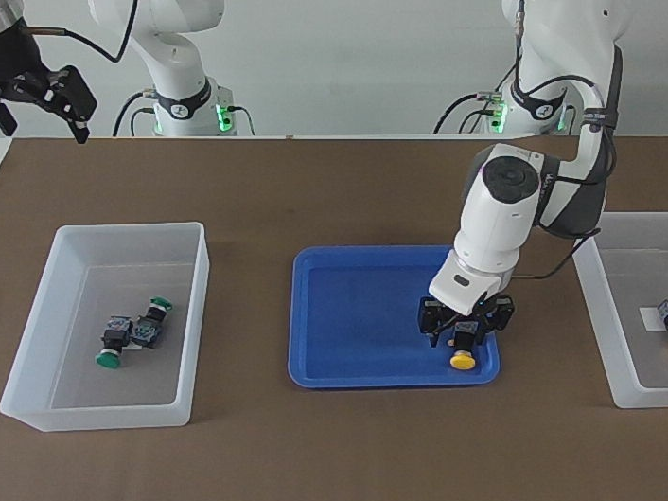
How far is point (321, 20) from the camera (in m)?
1.710
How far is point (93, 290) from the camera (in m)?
1.005
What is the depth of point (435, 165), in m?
1.206
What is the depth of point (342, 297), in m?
1.011
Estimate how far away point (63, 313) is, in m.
0.971
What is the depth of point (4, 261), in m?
1.037
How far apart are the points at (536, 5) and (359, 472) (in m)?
0.688
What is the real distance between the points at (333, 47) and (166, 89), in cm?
69.7
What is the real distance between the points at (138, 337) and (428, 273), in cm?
50.1
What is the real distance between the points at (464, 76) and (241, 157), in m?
0.984
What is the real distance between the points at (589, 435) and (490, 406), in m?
0.152
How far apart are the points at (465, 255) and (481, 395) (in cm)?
27.6
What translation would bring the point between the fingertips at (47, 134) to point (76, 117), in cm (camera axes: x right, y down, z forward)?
5.7, -1.0, -4.3
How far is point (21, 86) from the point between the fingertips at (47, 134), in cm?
9.3
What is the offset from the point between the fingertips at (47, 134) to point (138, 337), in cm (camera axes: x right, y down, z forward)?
2.3, 28.4, 22.4
